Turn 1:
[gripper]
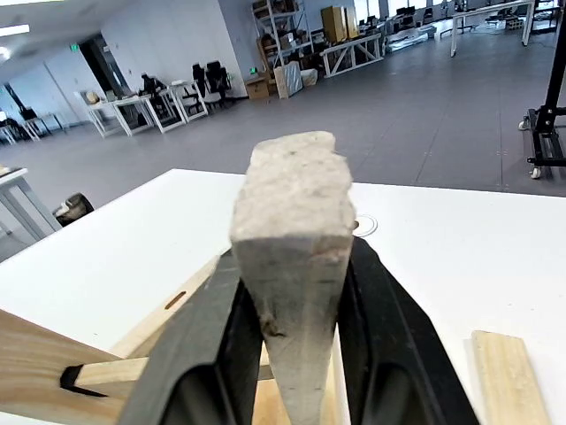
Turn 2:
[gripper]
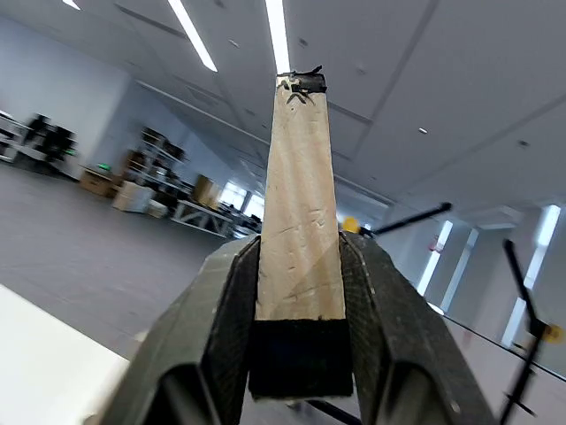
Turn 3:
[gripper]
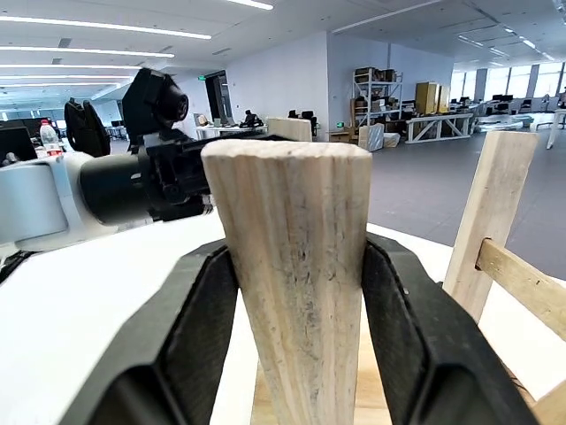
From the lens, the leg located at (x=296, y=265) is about 0.082m away.
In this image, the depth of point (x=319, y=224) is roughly 0.076m.
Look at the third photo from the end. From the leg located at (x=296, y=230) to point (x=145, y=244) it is 0.507m.
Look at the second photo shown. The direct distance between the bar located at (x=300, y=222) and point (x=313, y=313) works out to 0.030m.
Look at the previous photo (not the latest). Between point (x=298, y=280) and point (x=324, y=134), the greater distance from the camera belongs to point (x=324, y=134).
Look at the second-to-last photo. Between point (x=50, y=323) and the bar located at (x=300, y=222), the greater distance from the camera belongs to point (x=50, y=323).
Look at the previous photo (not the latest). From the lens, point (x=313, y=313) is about 0.081m away.
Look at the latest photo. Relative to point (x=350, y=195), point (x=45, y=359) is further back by 0.261m.
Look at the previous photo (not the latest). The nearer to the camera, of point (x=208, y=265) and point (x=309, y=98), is point (x=208, y=265).
